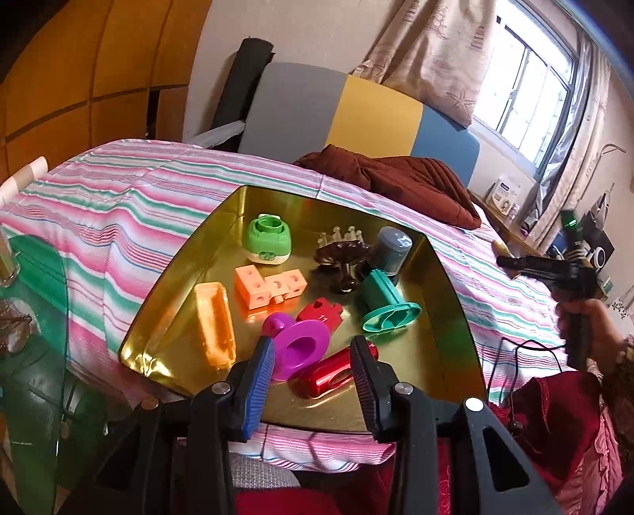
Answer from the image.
Let me know the depth of pixel [161, 195].
1: 20.7cm
2: 8.1cm
3: 13.0cm
4: 33.1cm
Answer:
4
Let me know the depth of pixel [130, 361].
1: 17.7cm
2: 6.3cm
3: 8.9cm
4: 12.6cm
Answer:
4
Let me know the depth of pixel [244, 210].
1: 32.4cm
2: 53.6cm
Answer:
1
Let me know the depth of pixel [220, 114].
1: 193.8cm
2: 45.6cm
3: 94.0cm
4: 399.6cm
Answer:
3
Let me know the depth of pixel [164, 121].
1: 59.7cm
2: 88.9cm
3: 40.1cm
Answer:
2
Let me know the depth of pixel [182, 310].
1: 39.7cm
2: 20.0cm
3: 28.2cm
Answer:
2
